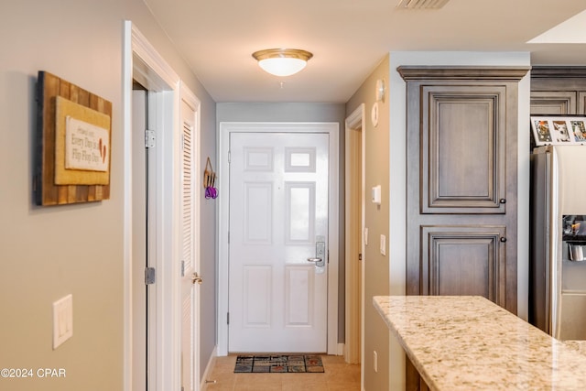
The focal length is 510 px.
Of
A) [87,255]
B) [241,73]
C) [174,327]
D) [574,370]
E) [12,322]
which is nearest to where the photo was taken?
[12,322]

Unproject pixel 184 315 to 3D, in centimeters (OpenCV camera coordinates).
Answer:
(-65, 72, 306)

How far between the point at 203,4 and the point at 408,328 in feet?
4.88

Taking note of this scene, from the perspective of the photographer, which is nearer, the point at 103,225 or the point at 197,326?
the point at 103,225

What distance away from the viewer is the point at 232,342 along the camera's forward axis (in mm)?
4582

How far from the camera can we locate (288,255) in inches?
180

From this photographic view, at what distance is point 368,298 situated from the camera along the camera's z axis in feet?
11.3

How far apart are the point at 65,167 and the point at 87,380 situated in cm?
66

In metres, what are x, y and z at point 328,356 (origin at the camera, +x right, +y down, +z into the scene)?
(0.32, 1.44, 4.55)

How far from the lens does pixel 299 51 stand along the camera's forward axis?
2777 millimetres

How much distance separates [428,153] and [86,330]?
200 centimetres

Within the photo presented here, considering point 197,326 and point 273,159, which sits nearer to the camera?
point 197,326

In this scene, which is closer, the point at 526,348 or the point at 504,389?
the point at 504,389

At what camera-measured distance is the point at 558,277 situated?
8.68ft

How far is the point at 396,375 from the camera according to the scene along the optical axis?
282cm

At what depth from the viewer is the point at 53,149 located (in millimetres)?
1159

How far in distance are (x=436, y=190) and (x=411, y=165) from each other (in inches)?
7.8

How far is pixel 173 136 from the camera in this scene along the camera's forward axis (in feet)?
8.87

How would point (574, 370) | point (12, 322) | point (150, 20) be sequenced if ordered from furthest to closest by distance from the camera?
1. point (150, 20)
2. point (574, 370)
3. point (12, 322)

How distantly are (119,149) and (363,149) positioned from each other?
219 centimetres

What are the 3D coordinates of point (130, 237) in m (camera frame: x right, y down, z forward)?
(-0.59, 0.15, 1.85)

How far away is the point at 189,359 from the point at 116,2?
7.54 ft

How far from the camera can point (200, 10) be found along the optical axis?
215 cm
